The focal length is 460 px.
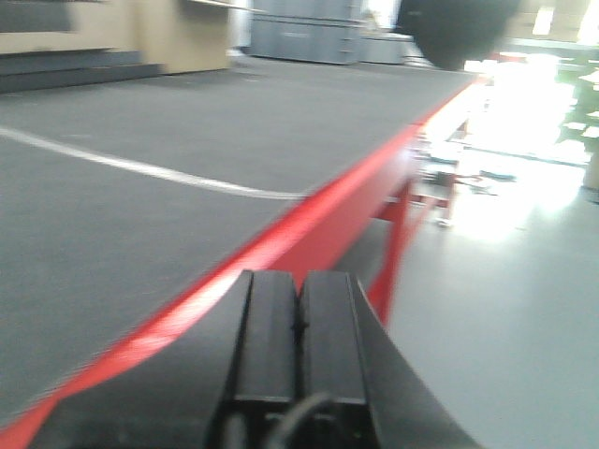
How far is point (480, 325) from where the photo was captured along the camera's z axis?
1624 mm

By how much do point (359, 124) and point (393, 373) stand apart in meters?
0.961

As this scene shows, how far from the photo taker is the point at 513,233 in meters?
2.346

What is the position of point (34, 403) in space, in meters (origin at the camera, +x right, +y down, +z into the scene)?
(-0.119, 0.094, 0.217)

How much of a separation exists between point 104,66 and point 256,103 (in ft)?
1.691

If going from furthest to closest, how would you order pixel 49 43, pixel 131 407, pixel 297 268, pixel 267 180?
pixel 49 43, pixel 267 180, pixel 297 268, pixel 131 407

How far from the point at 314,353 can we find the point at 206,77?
5.270ft

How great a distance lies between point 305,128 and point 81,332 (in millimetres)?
712

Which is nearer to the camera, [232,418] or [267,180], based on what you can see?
[232,418]

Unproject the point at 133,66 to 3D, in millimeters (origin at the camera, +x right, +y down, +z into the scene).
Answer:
(-485, -420, 1451)

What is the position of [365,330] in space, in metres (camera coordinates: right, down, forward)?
(0.015, 0.026, 0.094)

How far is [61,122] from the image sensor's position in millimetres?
888

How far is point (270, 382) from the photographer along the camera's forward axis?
0.079 metres

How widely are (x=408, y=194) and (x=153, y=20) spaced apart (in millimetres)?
967

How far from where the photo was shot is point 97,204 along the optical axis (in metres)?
0.521

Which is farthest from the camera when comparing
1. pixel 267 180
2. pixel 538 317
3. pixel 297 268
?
pixel 538 317

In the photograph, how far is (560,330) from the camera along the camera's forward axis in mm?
1618

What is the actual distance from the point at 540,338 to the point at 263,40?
1.766 meters

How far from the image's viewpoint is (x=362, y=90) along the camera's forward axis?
1.532 m

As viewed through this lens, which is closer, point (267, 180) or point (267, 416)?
point (267, 416)

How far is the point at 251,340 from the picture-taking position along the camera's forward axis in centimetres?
8.9

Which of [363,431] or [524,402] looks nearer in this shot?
[363,431]

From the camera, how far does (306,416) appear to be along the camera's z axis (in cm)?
7.2
